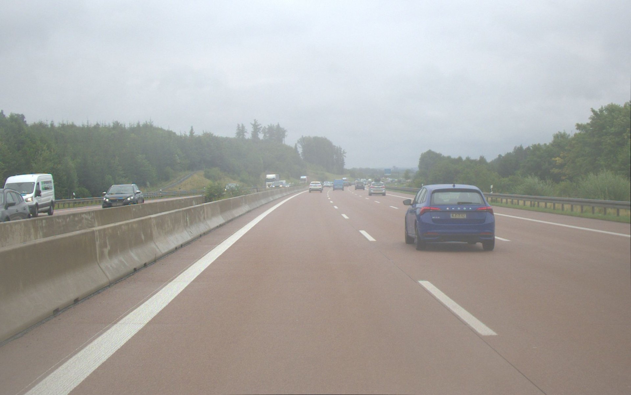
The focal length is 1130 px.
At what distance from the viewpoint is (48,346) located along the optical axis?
1055 centimetres

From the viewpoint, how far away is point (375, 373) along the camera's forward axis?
907cm

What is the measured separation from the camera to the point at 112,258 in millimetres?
16554

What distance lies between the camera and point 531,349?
10391 mm

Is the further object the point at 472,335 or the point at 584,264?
the point at 584,264

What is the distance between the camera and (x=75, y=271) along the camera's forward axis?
13967 mm

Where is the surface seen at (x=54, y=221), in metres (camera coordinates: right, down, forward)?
(-5.23, 0.55, 22.70)

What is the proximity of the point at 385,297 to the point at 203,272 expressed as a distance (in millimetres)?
4759

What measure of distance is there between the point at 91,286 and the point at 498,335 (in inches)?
220

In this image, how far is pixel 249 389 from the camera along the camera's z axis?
840cm

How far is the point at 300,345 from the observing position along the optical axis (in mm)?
10643

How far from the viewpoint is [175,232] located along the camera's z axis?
24.2 m

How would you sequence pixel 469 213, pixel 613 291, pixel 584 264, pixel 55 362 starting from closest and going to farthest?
pixel 55 362
pixel 613 291
pixel 584 264
pixel 469 213

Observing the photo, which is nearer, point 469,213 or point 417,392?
point 417,392

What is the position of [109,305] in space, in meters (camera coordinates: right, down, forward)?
(-2.53, 1.38, 13.99)

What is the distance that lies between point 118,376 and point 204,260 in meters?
13.0

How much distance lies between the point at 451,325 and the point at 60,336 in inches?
162

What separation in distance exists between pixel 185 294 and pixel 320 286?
227cm

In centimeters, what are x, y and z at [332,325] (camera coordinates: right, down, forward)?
(21, 141, 1219)

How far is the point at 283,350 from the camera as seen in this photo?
10.3 meters

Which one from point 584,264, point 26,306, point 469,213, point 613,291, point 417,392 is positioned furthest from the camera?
point 469,213

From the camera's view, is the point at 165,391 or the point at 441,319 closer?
the point at 165,391

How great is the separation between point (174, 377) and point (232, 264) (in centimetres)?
1185
